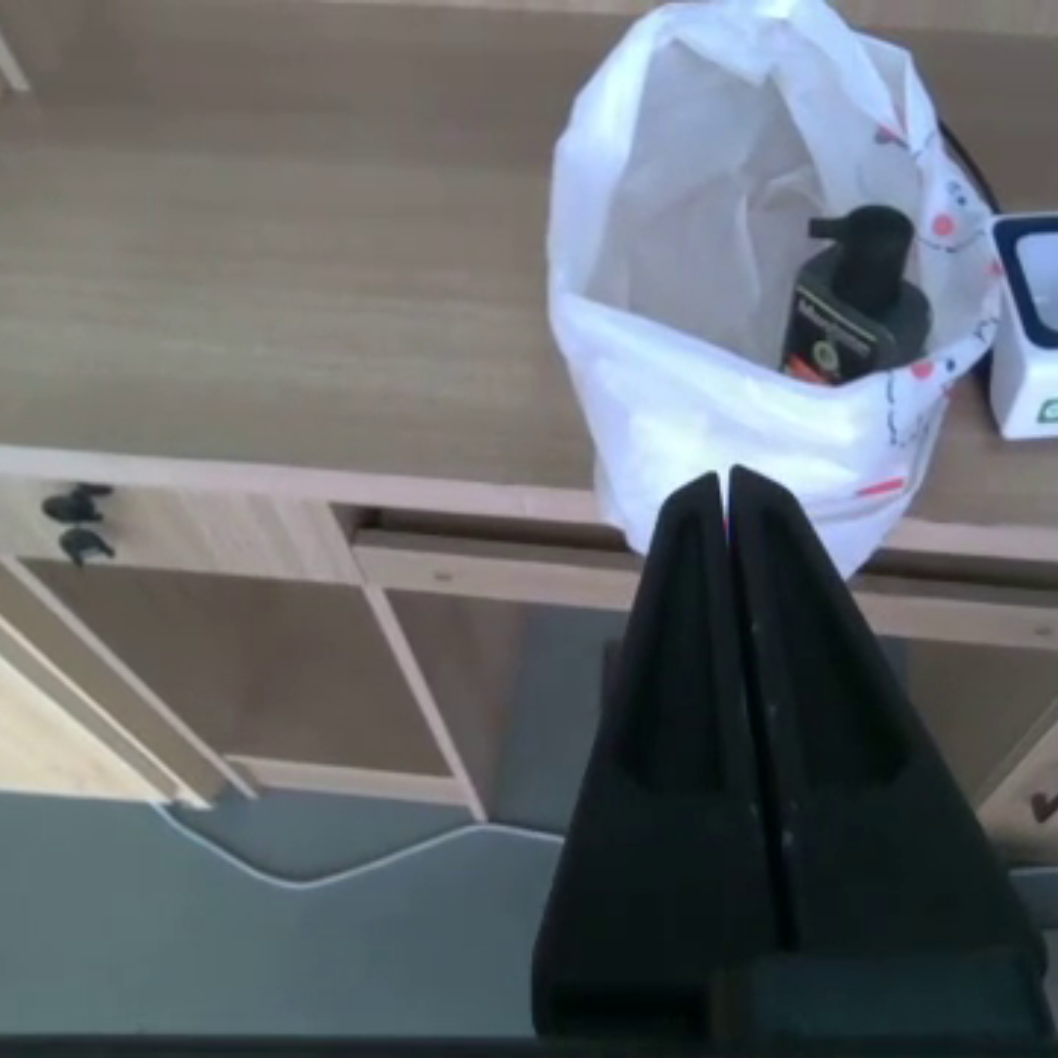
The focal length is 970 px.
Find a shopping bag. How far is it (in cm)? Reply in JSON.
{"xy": [653, 371], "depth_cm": 44.1}
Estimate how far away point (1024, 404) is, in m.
0.511
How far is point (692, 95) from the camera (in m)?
0.595
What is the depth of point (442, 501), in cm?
52.4
